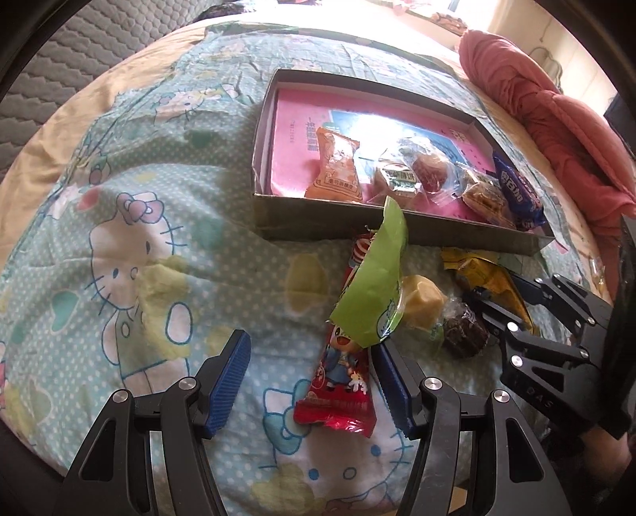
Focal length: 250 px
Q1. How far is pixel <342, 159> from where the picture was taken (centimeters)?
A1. roughly 15.6 cm

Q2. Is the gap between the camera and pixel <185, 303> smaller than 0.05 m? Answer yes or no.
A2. no

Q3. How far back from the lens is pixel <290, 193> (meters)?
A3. roughly 0.155 m

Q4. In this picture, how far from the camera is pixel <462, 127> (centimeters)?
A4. roughly 27.6 cm

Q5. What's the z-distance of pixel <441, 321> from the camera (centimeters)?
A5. roughly 12.7 cm

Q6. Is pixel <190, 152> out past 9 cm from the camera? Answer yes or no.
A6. yes

